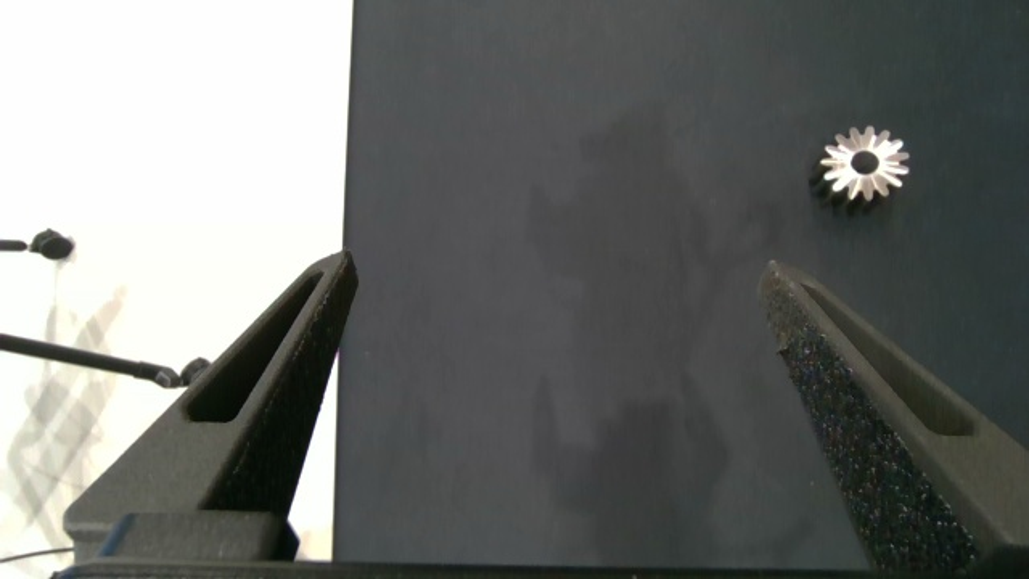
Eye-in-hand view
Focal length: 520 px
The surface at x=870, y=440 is 29 centimeters above the table.
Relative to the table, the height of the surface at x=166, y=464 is 34 centimeters.
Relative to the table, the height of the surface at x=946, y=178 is 0 centimeters.
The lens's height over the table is 39 centimeters.
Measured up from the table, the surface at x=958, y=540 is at 31 centimeters.
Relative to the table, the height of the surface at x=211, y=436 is 33 centimeters.
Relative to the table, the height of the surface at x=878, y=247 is 0 centimeters.
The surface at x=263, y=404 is 33 centimeters above the table.
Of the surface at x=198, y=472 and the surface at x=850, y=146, the surface at x=850, y=146 is lower.
